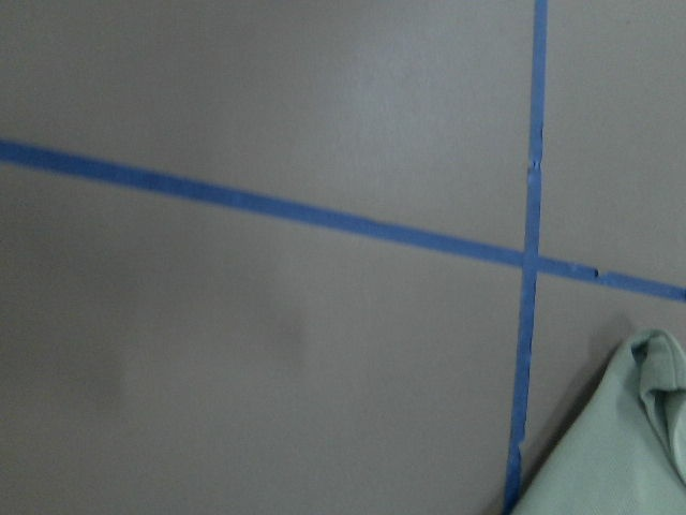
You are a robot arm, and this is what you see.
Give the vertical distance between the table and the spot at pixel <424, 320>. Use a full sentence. Measured up from the table, the spot at pixel <424, 320> is at 0.000 meters.
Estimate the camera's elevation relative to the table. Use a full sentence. The camera is 0.236 meters above the table.
